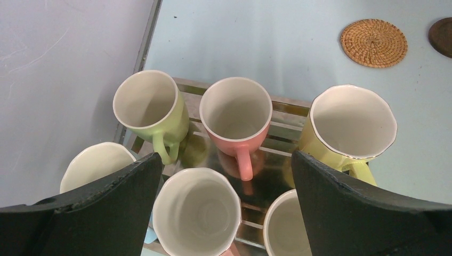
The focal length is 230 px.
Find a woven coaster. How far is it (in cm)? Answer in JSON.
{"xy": [372, 38], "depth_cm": 39.8}
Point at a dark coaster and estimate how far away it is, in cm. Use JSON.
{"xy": [440, 33], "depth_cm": 38.7}
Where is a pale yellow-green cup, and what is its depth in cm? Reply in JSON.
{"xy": [349, 133], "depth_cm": 27.1}
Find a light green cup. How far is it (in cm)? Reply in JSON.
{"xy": [150, 109], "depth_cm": 33.2}
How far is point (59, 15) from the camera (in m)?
0.304
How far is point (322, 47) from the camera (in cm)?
40.5
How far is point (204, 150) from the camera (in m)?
0.352
